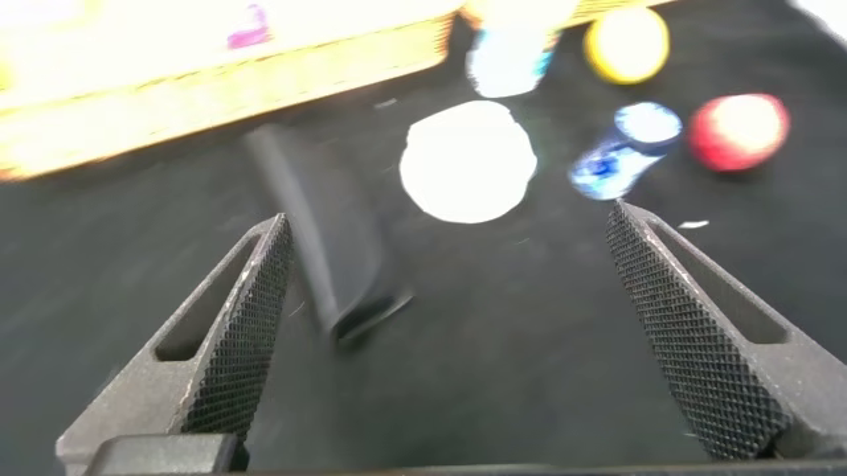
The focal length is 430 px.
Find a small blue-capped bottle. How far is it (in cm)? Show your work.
Position in the image: (639, 139)
Endpoints: (605, 134), (646, 167)
Size in the image = √((646 - 605)² + (167 - 134)²) = 53 px
True size ≈ 4.4 cm
Distance from the camera = focal length · true size / size in the image = 430 · 4.4 / 53 = 35.7 cm
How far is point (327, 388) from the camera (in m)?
0.278
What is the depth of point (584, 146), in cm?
42.6
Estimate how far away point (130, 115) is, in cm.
32.2
